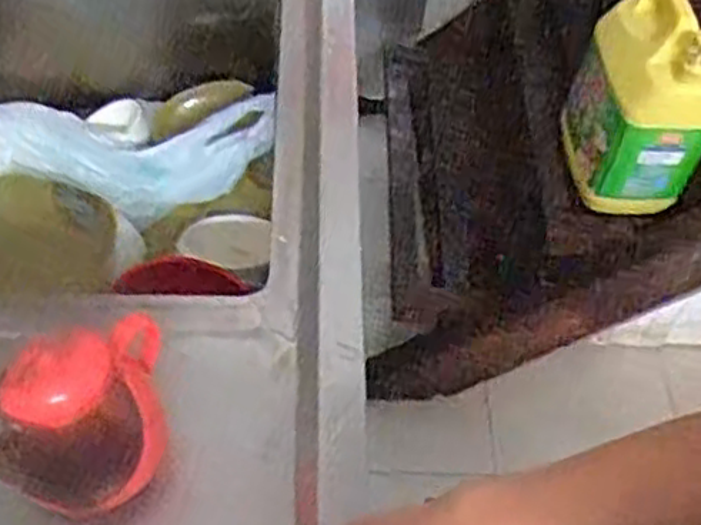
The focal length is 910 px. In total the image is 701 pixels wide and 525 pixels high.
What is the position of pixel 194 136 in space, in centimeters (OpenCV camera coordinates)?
(-17.9, -14.5, 104.3)

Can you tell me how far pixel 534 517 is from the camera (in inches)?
16.18

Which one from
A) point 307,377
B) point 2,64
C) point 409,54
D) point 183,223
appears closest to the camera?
point 307,377

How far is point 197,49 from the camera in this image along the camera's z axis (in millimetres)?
1146

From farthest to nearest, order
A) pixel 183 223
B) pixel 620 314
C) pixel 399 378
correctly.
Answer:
pixel 399 378
pixel 620 314
pixel 183 223

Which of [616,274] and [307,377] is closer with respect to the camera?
[307,377]

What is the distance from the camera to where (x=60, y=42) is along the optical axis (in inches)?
46.85

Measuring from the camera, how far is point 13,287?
1005 mm

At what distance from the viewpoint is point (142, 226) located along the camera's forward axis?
41.98 inches

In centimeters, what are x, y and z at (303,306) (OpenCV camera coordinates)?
(-3.5, 3.2, 67.6)

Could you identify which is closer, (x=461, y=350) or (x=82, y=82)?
(x=82, y=82)

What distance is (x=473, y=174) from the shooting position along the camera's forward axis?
146.2cm

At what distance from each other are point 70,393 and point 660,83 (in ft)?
2.879

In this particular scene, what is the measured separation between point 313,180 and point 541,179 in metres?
0.734

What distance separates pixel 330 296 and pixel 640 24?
0.646m

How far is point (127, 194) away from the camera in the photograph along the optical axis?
3.419 feet

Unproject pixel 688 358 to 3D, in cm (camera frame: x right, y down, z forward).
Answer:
(58.5, 16.7, 159.4)

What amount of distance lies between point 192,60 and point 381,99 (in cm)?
77.7

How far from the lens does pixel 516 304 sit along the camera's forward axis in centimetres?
142.2

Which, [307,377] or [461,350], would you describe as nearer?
[307,377]

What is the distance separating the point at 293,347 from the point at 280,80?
0.302 metres

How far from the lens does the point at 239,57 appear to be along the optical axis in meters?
1.139

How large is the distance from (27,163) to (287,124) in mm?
428
